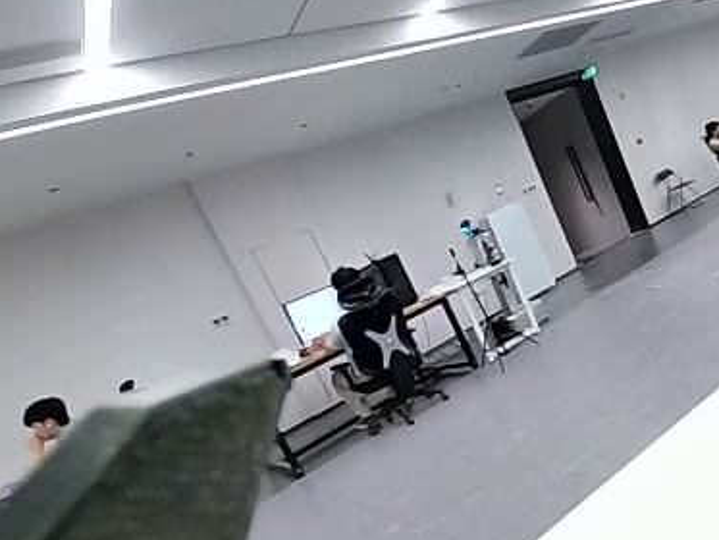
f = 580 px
From the lens, the spot at (236, 539) is about 7.8 cm away.
Comparing the spot at (218, 513) and the spot at (633, 512), the smaller distance from the camera belongs to the spot at (218, 513).
The estimated depth of the spot at (708, 521) from the camera is 43.2 cm.
Relative to the camera, the spot at (201, 465) sits at a depth of 7.2 cm.
The vector from the spot at (708, 521) to the spot at (236, 539) has a length of 50.3 cm.
